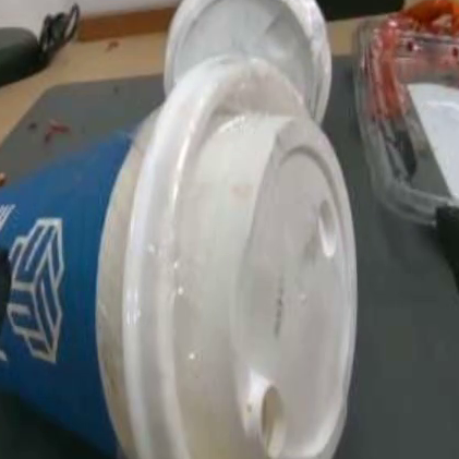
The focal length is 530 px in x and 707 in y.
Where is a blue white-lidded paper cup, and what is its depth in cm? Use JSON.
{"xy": [178, 327], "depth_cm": 10.3}
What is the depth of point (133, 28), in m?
0.674
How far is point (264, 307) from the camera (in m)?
0.113
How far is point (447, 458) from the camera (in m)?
0.152
